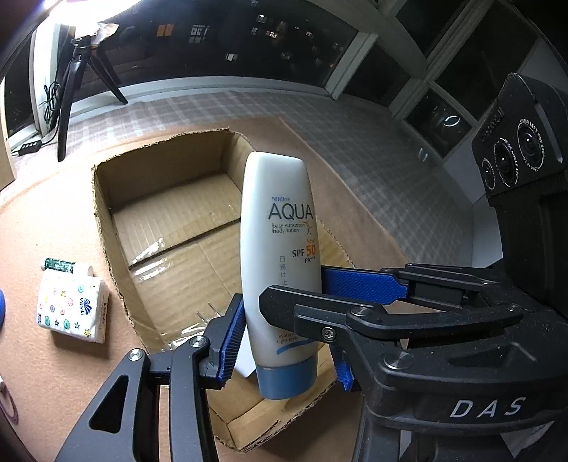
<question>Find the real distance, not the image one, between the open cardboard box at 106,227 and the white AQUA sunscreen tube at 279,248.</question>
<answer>Roughly 15 centimeters in a straight line.</answer>
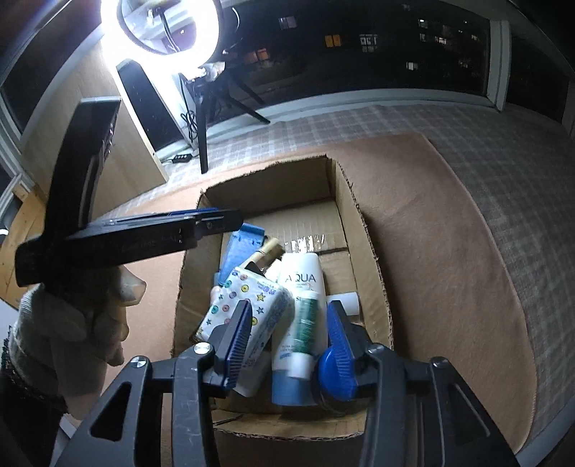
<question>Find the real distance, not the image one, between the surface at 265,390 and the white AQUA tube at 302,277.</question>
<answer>Roughly 12 centimeters in a straight line.</answer>
